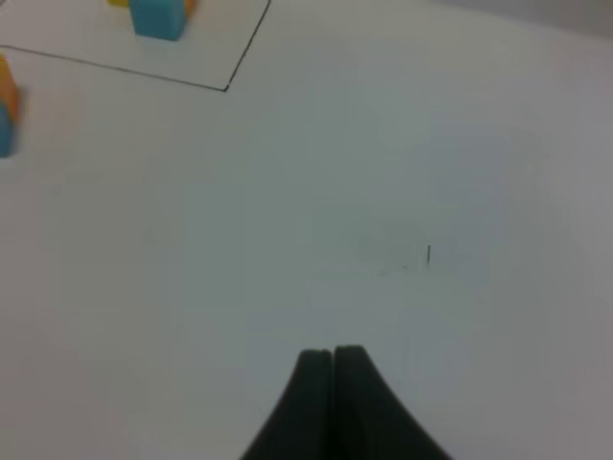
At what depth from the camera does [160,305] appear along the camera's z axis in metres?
0.39

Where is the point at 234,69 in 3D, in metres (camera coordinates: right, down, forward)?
(-0.065, -0.153, 0.539)

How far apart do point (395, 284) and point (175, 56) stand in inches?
11.93

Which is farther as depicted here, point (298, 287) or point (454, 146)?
point (454, 146)

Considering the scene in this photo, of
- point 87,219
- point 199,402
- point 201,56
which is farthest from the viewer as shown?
point 201,56

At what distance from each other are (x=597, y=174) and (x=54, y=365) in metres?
0.45

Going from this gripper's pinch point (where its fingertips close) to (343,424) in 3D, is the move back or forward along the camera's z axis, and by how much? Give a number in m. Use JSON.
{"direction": "back", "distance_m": 0.021}

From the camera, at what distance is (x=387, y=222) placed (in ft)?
1.47

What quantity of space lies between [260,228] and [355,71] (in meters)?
0.21

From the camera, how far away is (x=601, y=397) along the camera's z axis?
1.218 feet

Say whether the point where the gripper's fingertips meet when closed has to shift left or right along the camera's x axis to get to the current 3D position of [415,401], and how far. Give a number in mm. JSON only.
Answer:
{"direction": "right", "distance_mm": 65}

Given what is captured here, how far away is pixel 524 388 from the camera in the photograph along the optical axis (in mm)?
372

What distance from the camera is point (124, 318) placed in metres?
0.38

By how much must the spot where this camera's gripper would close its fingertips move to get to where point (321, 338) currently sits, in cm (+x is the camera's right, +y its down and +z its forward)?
(0.7, 3.9, 26.4)

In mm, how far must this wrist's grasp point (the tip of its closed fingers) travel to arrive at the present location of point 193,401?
253

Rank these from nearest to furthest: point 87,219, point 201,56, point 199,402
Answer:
point 199,402 → point 87,219 → point 201,56

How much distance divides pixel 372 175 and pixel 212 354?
200 millimetres

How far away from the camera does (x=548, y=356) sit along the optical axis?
0.39 metres

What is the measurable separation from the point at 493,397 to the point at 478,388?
10 mm

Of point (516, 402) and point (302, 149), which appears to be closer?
point (516, 402)

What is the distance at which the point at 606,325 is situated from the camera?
1.327 ft

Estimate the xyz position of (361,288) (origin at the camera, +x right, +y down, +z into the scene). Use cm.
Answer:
(4.1, 3.9, 41.0)

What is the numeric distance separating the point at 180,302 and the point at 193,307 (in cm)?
1.0

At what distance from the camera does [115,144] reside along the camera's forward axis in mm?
476

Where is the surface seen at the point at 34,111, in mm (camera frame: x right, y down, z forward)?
(-229, -104, 495)

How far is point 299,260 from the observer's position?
421mm

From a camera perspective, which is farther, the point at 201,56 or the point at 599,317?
the point at 201,56
